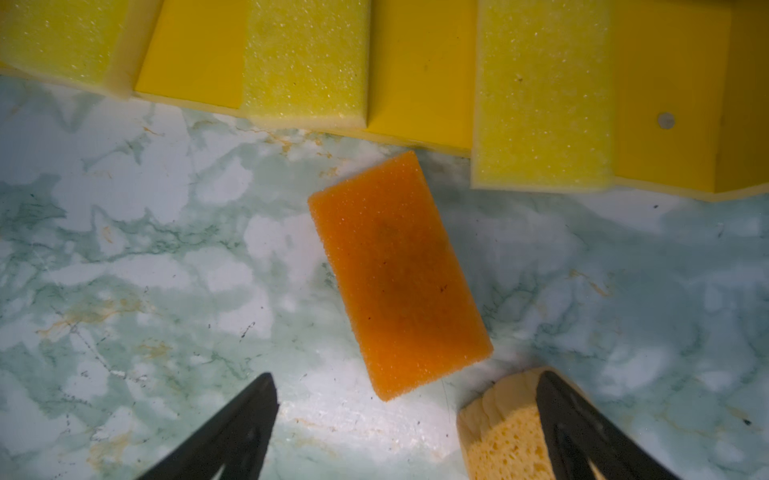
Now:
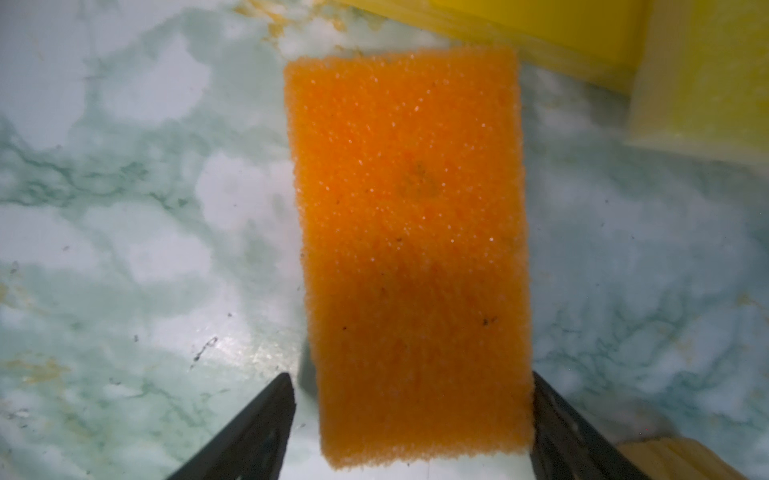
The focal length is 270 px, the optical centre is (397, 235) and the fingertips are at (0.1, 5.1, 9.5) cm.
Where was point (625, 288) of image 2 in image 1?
[496, 272]
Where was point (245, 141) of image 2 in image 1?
[270, 207]
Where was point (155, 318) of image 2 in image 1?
[220, 313]
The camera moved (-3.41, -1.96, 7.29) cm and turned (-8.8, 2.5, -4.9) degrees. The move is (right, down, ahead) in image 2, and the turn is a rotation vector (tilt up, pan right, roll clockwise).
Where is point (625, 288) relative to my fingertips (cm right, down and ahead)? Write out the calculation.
In image 1: (496, 272)
Lens distortion: small
With the camera's turn undone = (496, 272) rotated by (8.8, -2.5, 4.9) degrees = (480, 238)
Shift in x = 480 − 625 = -145 px
Pixels from centre = 480 − 397 = 83 px
Depth = (focal length × move right − pixels from centre × move ahead) / shift = (270 × (-3.41) − 83 × 7.29) / (-145) = (-920.7 − 605.07) / (-145) = -1525.77 / (-145) = 10.5 cm
Right of the camera = (x − centre x) × depth / focal length = (625 − 397) × 10.5 / 270 = 8.9 cm
Down from the camera = (y − centre y) × depth / focal length = (288 − 235) × 10.5 / 270 = 2.1 cm
Offset = (right, down, depth) − fingertips = (8.9, 2.1, 10.5) − (0.1, 5.1, 9.5) = (8.8, -3.0, 1.0) cm
Is that point where the fingertips would close? no
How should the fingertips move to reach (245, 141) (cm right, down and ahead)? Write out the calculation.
In image 1: (270, 207)
Lens distortion: small
With the camera's turn undone = (270, 207) rotated by (8.8, -2.5, 4.9) degrees = (256, 151)
Shift in x = 256 − 245 = 11 px
Pixels from centre = 256 − 397 = -141 px
Depth = (focal length × move right − pixels from centre × move ahead) / shift = (270 × (-3.41) − (-141) × 7.29) / 11 = (-920.7 − (-1027.89)) / 11 = 107.19 / 11 = 9.7 cm
Right of the camera ≈ -5.5 cm
Down from the camera ≈ -3.1 cm
Offset = (right, down, depth) − fingertips = (-5.5, -3.1, 9.7) − (0.1, 5.1, 9.5) = (-5.6, -8.2, 0.2) cm
Is that point where the fingertips would close? no
